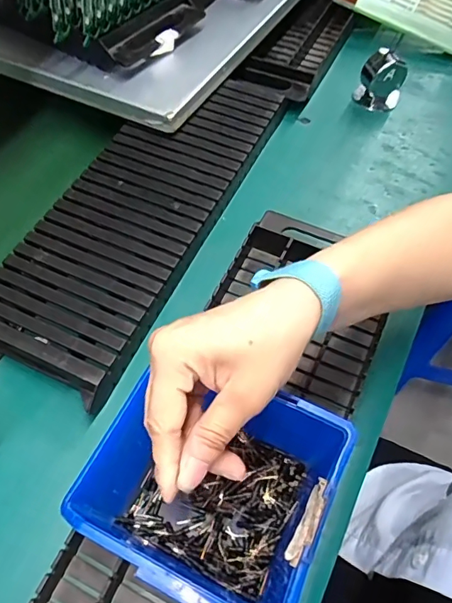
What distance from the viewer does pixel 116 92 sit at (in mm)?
497

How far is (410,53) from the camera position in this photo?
69.0 cm

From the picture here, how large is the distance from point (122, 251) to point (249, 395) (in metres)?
0.235

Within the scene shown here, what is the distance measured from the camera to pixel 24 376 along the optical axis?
0.373 m

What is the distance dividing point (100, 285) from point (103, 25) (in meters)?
0.294

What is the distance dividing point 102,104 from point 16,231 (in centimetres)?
16.4

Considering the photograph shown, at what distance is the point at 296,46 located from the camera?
2.249 ft

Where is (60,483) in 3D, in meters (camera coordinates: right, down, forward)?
(-0.124, 0.136, 0.327)

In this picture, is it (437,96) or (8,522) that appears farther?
(437,96)

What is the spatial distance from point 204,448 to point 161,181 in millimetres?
310

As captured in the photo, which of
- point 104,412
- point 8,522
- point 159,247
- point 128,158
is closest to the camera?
point 8,522

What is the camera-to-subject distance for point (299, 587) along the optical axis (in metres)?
0.214

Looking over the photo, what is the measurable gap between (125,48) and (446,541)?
1.749 ft

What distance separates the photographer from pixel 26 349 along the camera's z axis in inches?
13.67

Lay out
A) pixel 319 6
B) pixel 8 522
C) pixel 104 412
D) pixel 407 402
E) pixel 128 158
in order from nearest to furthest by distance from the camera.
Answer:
pixel 8 522, pixel 104 412, pixel 128 158, pixel 319 6, pixel 407 402

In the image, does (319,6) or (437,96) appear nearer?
(437,96)

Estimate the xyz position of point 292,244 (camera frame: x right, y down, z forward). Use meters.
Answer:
(0.056, -0.047, 0.430)

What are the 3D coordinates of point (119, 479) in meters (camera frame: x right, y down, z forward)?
(-0.068, 0.113, 0.280)

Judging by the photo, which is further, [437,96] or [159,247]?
[437,96]

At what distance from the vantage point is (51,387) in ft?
1.216

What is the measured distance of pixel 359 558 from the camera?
423 millimetres

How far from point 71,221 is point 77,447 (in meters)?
0.203

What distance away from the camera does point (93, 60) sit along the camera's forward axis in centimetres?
52.8
